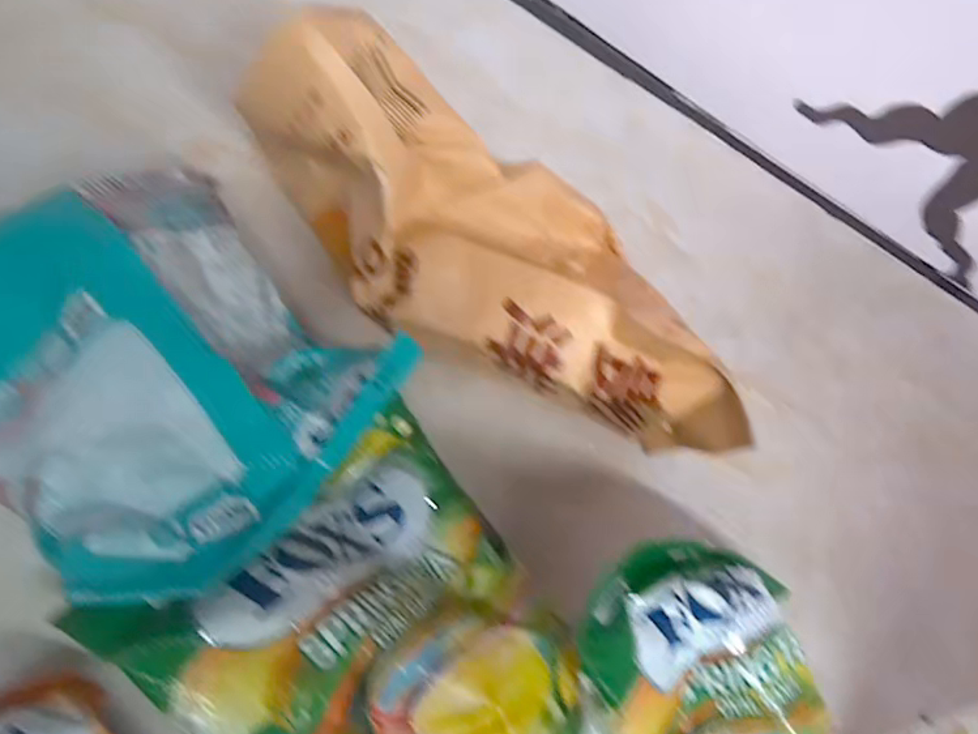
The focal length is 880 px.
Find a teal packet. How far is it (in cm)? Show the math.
Pixel: (92, 340)
Opposite edges: (11, 214), (292, 526)
Span in the image = √((292 - 11)² + (526 - 214)²) = 420 px
Physical span ≈ 13.3 cm
Depth = focal length · physical span / span in the image = 880 · 13.3 / 420 = 27.9 cm
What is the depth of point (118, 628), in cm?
25.3
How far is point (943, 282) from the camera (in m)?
0.670
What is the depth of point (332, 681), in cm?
26.9
